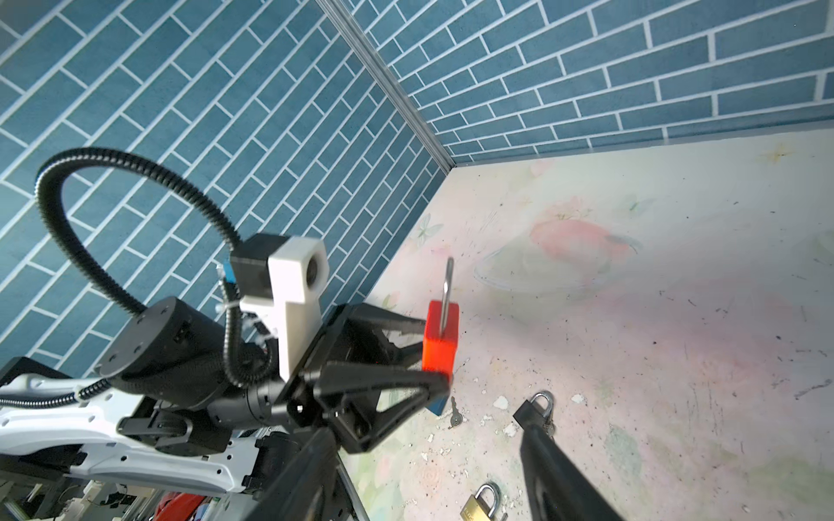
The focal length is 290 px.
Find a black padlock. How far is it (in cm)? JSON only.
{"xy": [531, 415], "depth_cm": 37.2}
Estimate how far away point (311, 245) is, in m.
0.179
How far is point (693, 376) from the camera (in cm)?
30.4
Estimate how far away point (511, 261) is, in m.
0.545
